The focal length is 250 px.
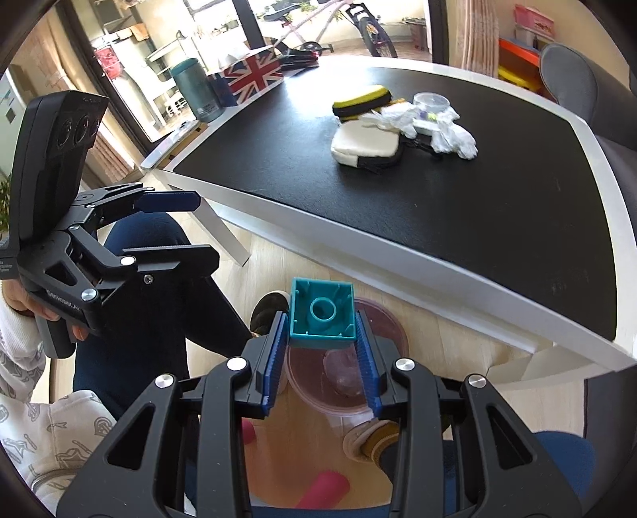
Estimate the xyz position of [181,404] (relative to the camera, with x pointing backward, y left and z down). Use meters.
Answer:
(-0.061, 0.045, 0.048)

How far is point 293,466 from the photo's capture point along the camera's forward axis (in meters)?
0.441

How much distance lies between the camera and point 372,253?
0.704 ft

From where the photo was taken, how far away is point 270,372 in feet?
0.252

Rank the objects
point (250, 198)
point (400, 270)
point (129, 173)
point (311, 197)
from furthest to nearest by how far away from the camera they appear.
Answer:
point (129, 173), point (250, 198), point (311, 197), point (400, 270)

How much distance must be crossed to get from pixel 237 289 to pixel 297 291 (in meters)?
0.676

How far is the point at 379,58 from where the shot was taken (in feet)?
1.489

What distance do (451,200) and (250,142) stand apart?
28.2 cm

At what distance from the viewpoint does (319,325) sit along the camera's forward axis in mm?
113

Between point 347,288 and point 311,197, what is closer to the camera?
point 347,288

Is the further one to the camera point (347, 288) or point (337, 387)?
point (337, 387)

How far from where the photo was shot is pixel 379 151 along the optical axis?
0.223 metres

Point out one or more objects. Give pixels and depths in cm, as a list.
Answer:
- teal toy block (321, 313): 11.9 cm
- Union Jack box (255, 74): 42.7 cm

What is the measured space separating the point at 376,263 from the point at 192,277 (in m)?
0.162

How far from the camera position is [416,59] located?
149.3 centimetres

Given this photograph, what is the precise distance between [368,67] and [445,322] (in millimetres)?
643

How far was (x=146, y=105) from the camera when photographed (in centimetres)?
170.5

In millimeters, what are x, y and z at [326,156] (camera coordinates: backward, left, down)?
(-263, -9, -117)
